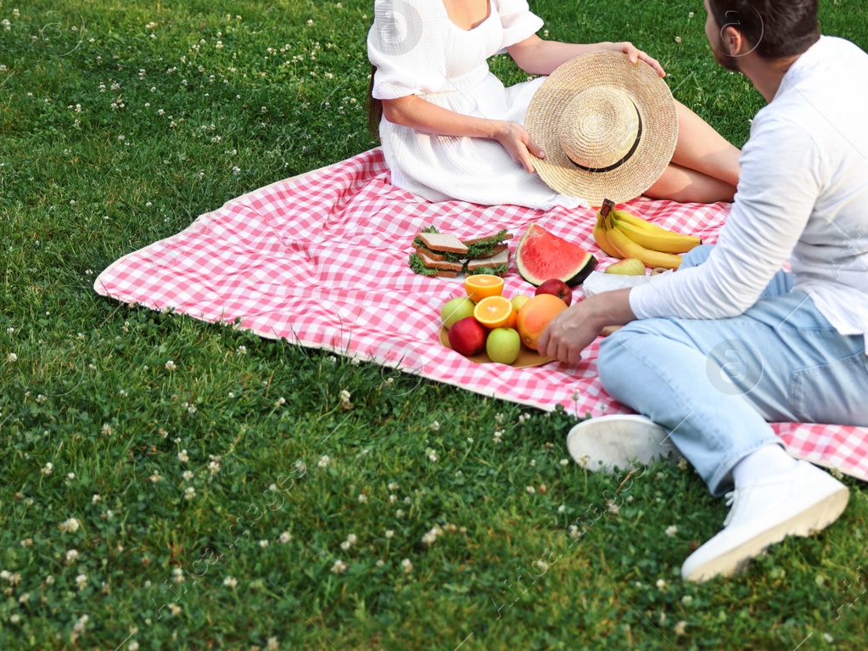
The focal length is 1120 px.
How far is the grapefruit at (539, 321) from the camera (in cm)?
497.3
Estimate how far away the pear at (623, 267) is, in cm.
557.4
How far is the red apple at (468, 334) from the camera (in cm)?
497.3
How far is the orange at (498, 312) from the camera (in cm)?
502.3
